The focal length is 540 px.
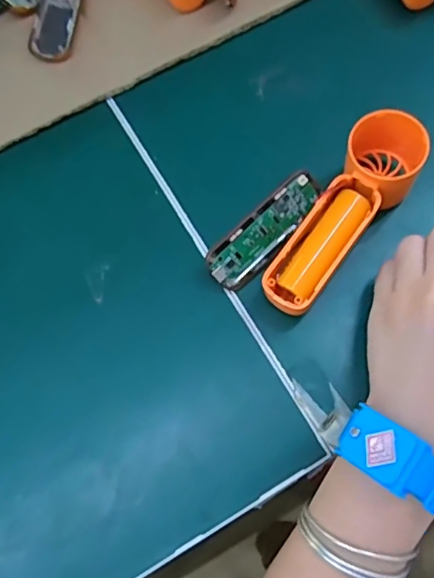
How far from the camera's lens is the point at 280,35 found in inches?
14.84

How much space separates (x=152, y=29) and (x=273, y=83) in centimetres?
9.6

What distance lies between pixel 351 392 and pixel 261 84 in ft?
0.708

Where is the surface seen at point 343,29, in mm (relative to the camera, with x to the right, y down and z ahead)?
(89, -184, 377)

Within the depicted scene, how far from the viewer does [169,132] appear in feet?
1.185

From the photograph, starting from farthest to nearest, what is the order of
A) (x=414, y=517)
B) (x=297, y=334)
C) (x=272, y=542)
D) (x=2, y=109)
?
1. (x=272, y=542)
2. (x=2, y=109)
3. (x=297, y=334)
4. (x=414, y=517)

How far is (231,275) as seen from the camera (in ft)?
1.041

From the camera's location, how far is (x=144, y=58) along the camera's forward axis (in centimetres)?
37.4

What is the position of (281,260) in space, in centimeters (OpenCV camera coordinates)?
(3.7, -1.6, 30.1)

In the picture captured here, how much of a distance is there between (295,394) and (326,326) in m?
0.044

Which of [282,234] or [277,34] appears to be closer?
[282,234]

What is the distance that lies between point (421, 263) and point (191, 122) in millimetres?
183

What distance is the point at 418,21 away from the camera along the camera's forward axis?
1.253 ft

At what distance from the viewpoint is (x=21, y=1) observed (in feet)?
1.271

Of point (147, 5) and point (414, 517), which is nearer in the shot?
point (414, 517)

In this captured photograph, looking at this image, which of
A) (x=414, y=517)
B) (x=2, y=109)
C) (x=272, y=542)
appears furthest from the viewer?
(x=272, y=542)

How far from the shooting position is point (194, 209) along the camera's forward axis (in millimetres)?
347

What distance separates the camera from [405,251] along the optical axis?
0.935ft

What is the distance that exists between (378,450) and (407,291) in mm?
79

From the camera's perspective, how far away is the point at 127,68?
372 millimetres

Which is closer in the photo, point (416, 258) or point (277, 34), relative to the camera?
point (416, 258)

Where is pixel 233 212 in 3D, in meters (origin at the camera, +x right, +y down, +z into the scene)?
(0.011, -0.050, 0.351)

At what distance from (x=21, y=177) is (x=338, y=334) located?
8.94 inches
